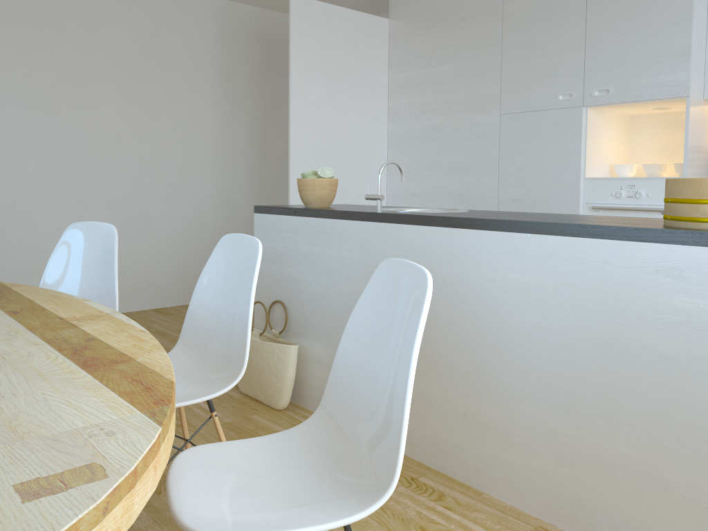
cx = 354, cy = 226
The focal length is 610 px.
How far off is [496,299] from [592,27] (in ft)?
7.66

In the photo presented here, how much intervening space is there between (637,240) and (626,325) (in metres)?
0.24

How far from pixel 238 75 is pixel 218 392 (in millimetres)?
4355

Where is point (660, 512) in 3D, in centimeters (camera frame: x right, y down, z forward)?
(84, 78, 167)

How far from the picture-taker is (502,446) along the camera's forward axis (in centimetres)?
205

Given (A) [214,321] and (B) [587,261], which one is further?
(A) [214,321]

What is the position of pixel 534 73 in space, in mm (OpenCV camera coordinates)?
(1165, -988, 3944)

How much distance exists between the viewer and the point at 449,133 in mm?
4495

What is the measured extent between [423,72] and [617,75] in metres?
1.54

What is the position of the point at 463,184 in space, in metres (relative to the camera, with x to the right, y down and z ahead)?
(0.79, -0.30, 4.42)

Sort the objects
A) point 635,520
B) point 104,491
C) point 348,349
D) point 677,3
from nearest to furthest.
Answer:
point 104,491, point 348,349, point 635,520, point 677,3

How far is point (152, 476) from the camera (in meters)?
0.78

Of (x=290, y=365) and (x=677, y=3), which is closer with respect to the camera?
(x=290, y=365)

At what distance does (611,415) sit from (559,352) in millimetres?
226

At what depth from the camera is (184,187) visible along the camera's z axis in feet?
17.4

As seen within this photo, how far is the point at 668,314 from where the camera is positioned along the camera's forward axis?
1633 mm

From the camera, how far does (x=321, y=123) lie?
4.54m

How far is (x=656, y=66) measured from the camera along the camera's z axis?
3.37m

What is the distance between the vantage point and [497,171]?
419 centimetres

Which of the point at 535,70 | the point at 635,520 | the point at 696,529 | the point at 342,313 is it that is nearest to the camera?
the point at 696,529

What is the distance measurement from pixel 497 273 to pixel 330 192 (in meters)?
1.16

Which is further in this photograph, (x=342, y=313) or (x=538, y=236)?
(x=342, y=313)

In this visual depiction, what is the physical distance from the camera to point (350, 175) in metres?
4.76
